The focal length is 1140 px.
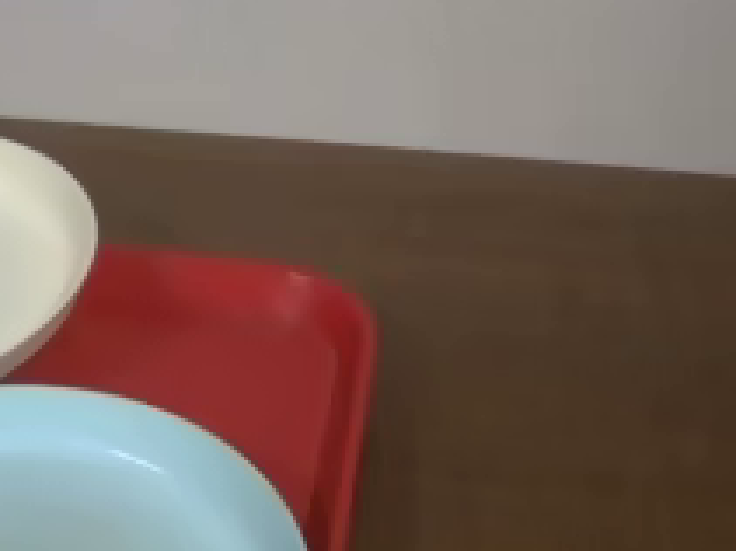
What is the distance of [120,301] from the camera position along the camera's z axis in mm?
465

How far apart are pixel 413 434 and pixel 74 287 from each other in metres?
0.140

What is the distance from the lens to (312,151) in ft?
2.041

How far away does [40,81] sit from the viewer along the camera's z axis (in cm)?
62.3

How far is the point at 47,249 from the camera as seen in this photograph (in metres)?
0.459

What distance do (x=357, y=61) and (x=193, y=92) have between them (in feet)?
0.305

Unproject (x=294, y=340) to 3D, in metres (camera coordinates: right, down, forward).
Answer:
(-0.030, 0.026, 0.453)

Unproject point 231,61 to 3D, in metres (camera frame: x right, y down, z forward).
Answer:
(-0.075, -0.118, 0.614)

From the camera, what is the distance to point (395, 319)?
47.7cm

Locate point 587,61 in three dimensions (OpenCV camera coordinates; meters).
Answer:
(0.115, -0.114, 0.607)

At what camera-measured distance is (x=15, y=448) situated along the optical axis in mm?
364

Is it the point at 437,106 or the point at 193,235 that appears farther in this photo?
the point at 437,106

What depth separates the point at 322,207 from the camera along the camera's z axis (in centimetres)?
56.2

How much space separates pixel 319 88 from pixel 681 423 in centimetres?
28.5

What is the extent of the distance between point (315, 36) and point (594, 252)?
189mm

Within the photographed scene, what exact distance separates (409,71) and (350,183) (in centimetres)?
7.4

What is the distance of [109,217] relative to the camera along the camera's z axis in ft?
1.761

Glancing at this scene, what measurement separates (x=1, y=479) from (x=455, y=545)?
14.6 centimetres

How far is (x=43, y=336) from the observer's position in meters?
0.417
